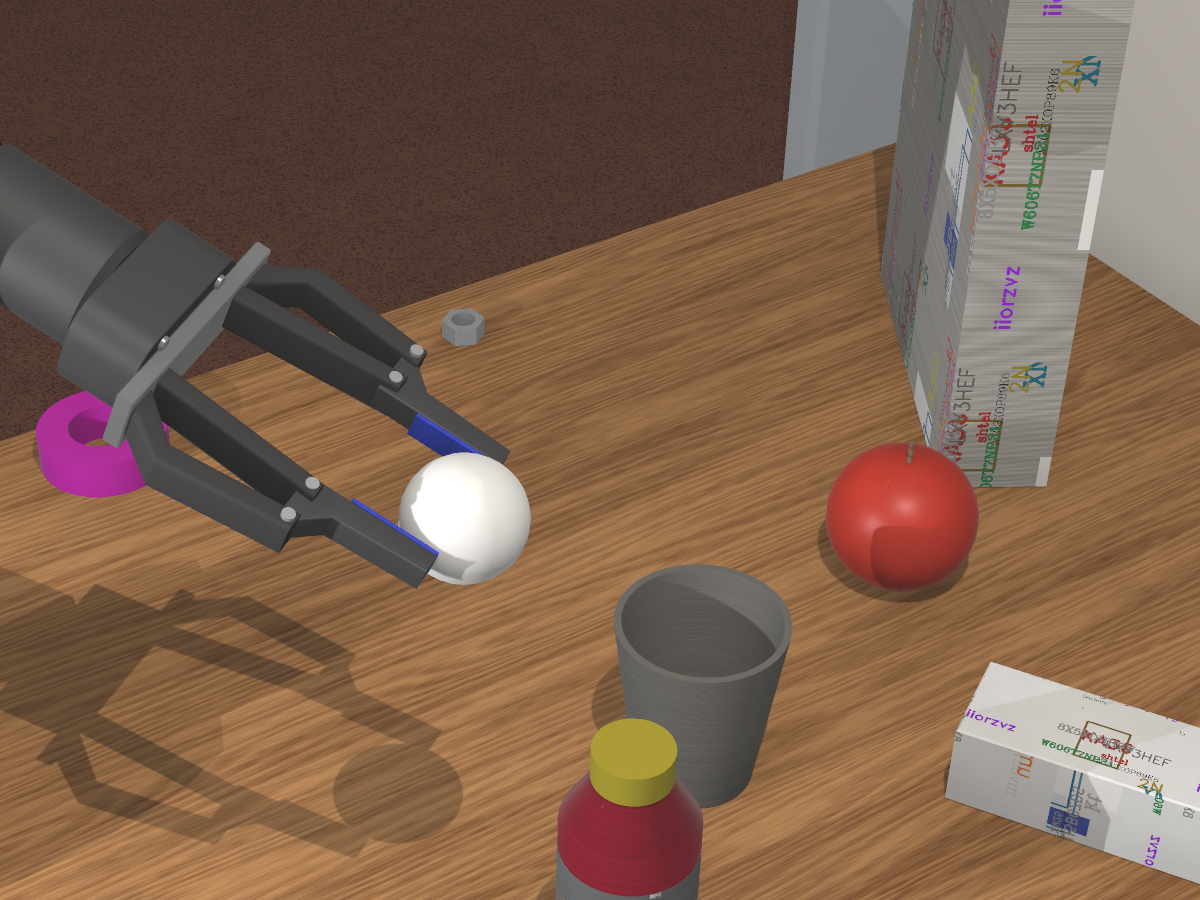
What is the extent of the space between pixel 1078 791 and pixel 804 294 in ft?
1.327

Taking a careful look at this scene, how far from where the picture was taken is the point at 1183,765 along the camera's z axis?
0.899 m

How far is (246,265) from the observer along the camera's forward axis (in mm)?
755

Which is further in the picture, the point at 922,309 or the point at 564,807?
the point at 922,309

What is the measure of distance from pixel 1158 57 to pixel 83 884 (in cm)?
68.0

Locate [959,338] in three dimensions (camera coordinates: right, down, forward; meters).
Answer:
(0.165, -0.051, 1.049)

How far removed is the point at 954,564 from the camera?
101.5 centimetres

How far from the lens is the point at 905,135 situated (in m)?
1.174

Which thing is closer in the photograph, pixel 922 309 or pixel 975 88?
pixel 975 88

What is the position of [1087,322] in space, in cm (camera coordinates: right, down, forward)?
(26.0, -6.8, 121.9)

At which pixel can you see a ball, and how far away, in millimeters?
(467,516), 721 millimeters

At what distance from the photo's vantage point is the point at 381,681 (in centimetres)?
98.3

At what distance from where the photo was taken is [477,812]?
92.3 cm

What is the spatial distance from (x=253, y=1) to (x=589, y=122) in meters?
0.583

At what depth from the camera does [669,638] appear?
36.95 inches

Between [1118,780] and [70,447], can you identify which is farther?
[70,447]

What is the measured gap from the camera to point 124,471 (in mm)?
1073

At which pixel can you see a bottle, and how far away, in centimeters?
(629, 821), 79.0 centimeters

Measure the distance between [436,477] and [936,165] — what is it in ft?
1.478
